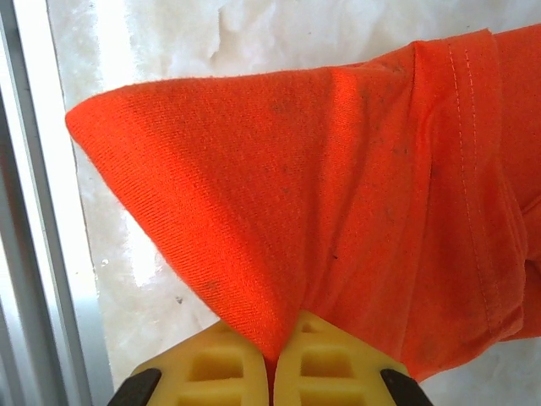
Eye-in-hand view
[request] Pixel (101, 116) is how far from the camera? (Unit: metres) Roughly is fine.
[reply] 0.07 metres
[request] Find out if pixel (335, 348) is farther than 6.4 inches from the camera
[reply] no
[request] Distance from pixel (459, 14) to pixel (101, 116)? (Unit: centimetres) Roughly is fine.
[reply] 18 centimetres
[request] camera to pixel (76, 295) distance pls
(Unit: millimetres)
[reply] 189 millimetres
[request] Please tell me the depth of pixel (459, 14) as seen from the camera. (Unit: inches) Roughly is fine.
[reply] 6 inches
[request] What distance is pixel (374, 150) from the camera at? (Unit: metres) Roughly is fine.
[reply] 0.14 metres
